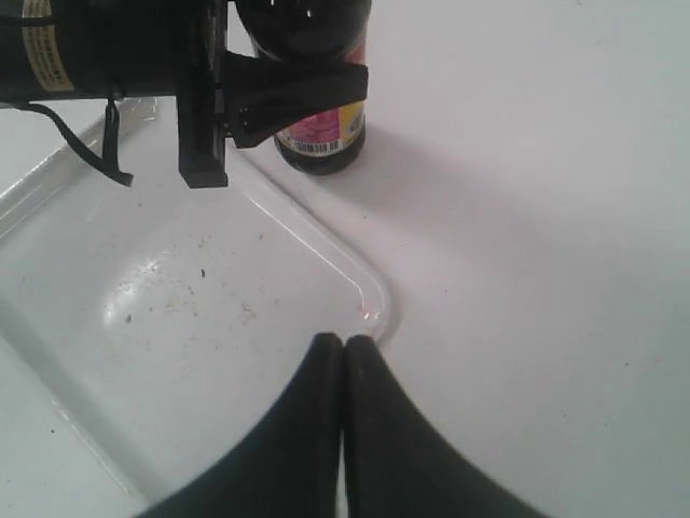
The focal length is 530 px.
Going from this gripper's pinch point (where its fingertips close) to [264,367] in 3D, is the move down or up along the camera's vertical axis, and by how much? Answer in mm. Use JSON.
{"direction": "down", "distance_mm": 51}

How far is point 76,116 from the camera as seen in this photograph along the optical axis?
16.07 inches

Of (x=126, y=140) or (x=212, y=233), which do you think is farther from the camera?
(x=126, y=140)

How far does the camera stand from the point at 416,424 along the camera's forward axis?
3.22 inches

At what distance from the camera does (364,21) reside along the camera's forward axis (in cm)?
25.2

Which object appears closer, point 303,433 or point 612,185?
point 303,433

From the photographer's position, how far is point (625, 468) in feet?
1.018

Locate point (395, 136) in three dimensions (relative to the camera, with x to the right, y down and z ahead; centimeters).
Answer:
(3.8, -7.4, 39.3)

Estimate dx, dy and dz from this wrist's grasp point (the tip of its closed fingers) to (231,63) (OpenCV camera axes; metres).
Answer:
(-0.053, -0.114, 0.133)

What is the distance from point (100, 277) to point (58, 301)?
30 millimetres

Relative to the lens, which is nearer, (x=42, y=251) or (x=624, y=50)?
(x=42, y=251)

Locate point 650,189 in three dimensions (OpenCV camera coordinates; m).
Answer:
(0.212, -0.032, 0.371)

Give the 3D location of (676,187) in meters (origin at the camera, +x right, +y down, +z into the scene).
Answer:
(0.230, -0.034, 0.371)

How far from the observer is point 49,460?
322mm

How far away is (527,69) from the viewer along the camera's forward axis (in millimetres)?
409

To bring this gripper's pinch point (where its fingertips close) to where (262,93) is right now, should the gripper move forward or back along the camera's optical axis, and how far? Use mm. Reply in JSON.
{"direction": "forward", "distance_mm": 135}

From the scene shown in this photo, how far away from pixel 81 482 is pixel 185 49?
256mm

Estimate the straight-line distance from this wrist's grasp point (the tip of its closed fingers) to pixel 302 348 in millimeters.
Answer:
225

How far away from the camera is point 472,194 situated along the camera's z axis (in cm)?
37.4

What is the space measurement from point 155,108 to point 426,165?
0.209 m

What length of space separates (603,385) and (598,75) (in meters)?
0.229

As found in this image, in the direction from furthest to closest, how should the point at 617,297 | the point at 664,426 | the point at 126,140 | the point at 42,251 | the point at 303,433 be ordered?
the point at 126,140 > the point at 42,251 > the point at 617,297 > the point at 664,426 > the point at 303,433

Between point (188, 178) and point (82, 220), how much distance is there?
168 mm

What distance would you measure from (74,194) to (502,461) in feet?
1.104

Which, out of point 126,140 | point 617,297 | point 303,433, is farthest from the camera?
point 126,140

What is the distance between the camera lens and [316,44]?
0.246m

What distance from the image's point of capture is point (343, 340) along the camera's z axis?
34.0cm
